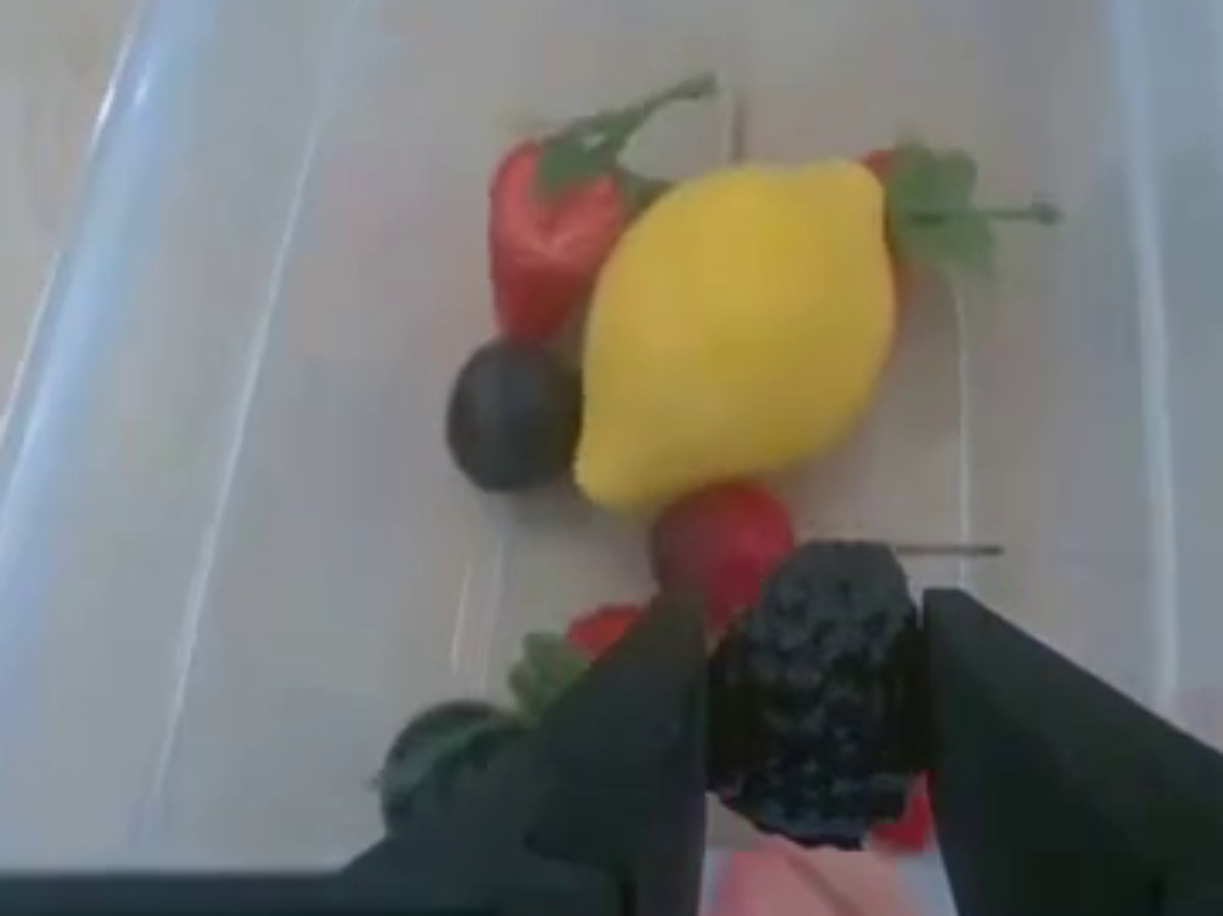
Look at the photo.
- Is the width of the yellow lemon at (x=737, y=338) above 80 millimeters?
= No.
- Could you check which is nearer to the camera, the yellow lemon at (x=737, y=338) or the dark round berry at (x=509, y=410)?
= yellow lemon
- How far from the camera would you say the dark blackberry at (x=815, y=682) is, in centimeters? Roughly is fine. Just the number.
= 9
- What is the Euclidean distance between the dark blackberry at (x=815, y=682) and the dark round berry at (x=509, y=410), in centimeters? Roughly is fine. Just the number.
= 8
